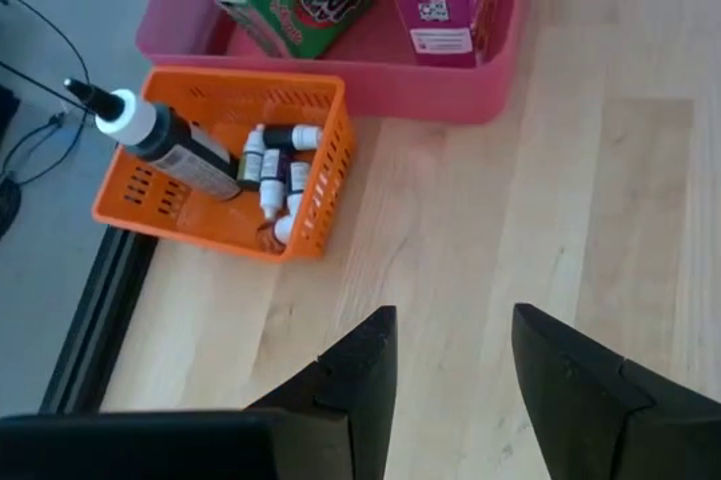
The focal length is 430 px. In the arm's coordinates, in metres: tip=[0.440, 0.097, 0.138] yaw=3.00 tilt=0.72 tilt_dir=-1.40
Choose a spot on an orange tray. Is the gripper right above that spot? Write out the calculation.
Orange tray: pixel (228, 100)
Going straight down, the gripper lands at: (497, 358)
Gap right in the picture: about -0.169 m
Gap up in the picture: about 0.172 m
Picture right, in the arm's axes = (cos(yaw), sin(yaw)) = (cos(3.00), sin(3.00)) = (-0.990, 0.141)
Picture up, in the arm's axes = (-sin(yaw), cos(yaw)) = (-0.141, -0.990)
Move = gap right * picture right + gap up * picture up = -0.169 * (-0.990, 0.141) + 0.172 * (-0.141, -0.990) = (0.143, -0.194) m
Goal = tip + move = (0.440, 0.097) + (0.143, -0.194) = (0.583, -0.097) m
Distance to move = sqrt(0.143^2 + (-0.194)^2) = 0.241 m
Lined up (within 0.02 m)? 0.241 >= 0.02, so no
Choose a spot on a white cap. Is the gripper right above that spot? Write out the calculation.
White cap: pixel (128, 128)
Going straight down, the gripper lands at: (497, 358)
Gap right in the picture: about -0.180 m
Gap up in the picture: about 0.115 m
Picture right, in the arm's axes = (cos(yaw), sin(yaw)) = (cos(3.00), sin(3.00)) = (-0.990, 0.141)
Picture up, in the arm's axes = (-sin(yaw), cos(yaw)) = (-0.141, -0.990)
Move = gap right * picture right + gap up * picture up = -0.180 * (-0.990, 0.141) + 0.115 * (-0.141, -0.990) = (0.162, -0.139) m
Goal = tip + move = (0.440, 0.097) + (0.162, -0.139) = (0.602, -0.042) m
Distance to move = sqrt(0.162^2 + (-0.139)^2) = 0.213 m
Lined up (within 0.02 m)? 0.213 >= 0.02, so no
